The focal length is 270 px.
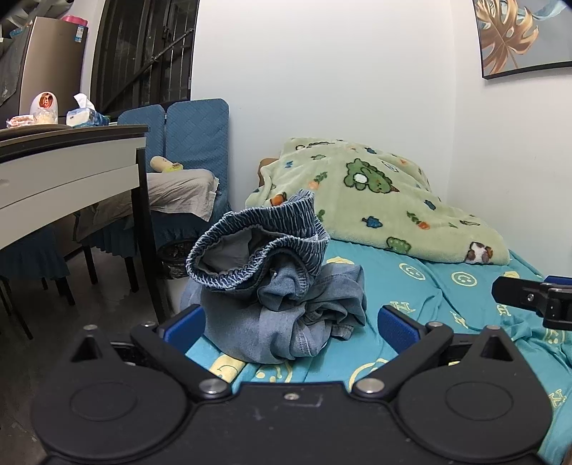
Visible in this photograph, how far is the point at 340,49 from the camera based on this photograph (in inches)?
42.50

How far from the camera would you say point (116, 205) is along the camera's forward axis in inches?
34.34

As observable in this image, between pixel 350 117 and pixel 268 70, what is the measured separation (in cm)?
48.7

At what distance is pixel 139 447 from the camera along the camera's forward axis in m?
0.03

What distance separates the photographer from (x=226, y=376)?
0.28 meters

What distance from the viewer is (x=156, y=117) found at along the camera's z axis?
44.57 inches

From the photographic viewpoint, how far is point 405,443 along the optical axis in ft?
0.13

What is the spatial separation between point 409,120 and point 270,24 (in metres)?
0.90

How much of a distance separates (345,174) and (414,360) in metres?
0.83

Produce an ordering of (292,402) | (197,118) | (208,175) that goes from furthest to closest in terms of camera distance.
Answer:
(197,118), (208,175), (292,402)

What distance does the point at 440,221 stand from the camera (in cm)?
75.9

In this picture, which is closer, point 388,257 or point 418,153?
point 388,257

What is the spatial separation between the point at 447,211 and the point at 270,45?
3.787ft

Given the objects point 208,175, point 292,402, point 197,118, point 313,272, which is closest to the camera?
point 292,402

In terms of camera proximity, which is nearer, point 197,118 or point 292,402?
point 292,402

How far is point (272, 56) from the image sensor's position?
1112 millimetres

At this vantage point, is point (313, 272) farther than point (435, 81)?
No

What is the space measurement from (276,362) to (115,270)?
135.1cm

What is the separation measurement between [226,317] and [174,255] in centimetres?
71.6

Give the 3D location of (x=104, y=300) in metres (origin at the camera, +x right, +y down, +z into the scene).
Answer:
(-0.883, 0.260, 1.007)

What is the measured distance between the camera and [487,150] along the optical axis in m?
0.92

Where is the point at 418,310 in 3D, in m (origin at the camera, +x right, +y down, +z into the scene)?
(0.235, 0.122, 0.446)

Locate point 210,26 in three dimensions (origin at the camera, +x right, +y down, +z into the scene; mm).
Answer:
(-447, -1190, 1035)
